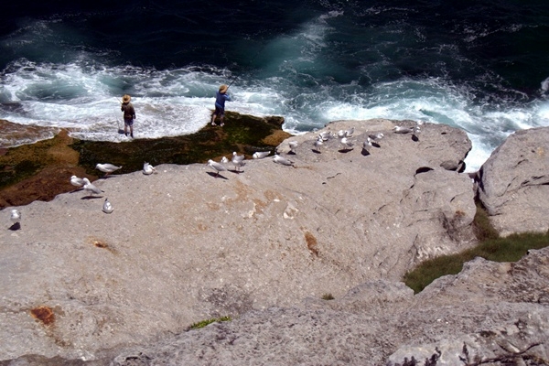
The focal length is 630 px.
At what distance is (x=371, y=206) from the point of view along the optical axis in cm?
2317

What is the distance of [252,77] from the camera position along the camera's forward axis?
42875mm

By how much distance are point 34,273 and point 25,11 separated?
1627 inches

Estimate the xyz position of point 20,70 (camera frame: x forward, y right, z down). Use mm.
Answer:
(42344, -17068, -7535)

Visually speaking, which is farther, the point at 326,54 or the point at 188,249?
the point at 326,54

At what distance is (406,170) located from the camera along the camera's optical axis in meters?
25.7

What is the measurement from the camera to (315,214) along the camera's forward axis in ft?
70.5

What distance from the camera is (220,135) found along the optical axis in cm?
3212

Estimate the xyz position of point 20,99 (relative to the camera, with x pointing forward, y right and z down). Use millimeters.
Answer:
(38062, -15342, -5059)

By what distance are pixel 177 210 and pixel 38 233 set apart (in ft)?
13.5

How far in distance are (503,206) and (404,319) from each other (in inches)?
495

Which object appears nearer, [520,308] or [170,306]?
[520,308]

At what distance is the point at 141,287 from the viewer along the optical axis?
56.1 feet

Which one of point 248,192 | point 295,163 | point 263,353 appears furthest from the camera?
point 295,163

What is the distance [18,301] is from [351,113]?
27601mm

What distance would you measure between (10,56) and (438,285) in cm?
3756

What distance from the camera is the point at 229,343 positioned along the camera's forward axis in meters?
13.8

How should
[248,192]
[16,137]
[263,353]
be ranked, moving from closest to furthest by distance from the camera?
[263,353]
[248,192]
[16,137]

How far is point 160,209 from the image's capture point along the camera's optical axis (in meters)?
19.6

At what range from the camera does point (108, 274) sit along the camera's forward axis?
16938mm

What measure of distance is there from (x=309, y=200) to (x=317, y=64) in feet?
82.5

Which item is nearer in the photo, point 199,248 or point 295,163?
point 199,248

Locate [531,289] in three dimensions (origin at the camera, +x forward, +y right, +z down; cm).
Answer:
(1650, 672, 279)
